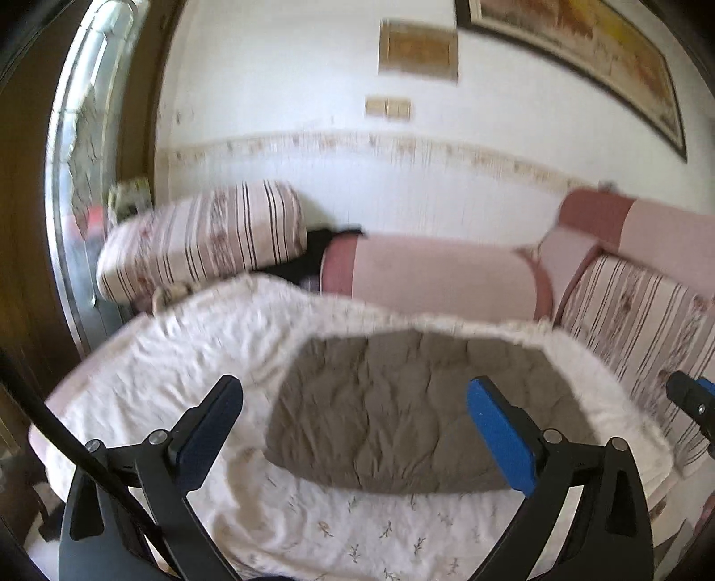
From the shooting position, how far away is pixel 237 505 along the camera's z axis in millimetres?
232

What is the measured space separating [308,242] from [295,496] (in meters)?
0.777

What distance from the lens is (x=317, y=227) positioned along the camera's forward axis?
1.031 metres

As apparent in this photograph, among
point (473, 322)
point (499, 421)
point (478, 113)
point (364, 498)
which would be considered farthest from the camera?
point (478, 113)

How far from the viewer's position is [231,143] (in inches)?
37.01

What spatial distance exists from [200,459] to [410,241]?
934 mm

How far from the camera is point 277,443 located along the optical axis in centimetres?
30.0

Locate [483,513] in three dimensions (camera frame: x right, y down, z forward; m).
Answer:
(0.155, 0.262, 0.233)

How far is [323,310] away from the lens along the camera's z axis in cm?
76.9

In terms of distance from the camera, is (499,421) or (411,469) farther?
(411,469)

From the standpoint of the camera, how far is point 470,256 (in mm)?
836

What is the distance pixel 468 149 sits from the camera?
901 millimetres

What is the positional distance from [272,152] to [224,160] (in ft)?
0.737

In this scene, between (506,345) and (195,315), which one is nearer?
(506,345)

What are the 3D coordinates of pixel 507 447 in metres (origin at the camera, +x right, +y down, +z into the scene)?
(0.048, 0.048, 0.069)

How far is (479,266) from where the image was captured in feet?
2.671

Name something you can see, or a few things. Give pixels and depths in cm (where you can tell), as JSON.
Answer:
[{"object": "grey-brown quilted garment", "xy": [402, 415], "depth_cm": 35.0}, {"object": "striped pillow", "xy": [201, 241], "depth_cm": 70.8}, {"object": "white floral bedsheet", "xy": [187, 357], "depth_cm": 49.4}, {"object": "pink bolster", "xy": [438, 277], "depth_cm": 79.6}, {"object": "window", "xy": [80, 156]}, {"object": "striped cushion", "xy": [639, 313]}]

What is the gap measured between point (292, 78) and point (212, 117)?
393mm
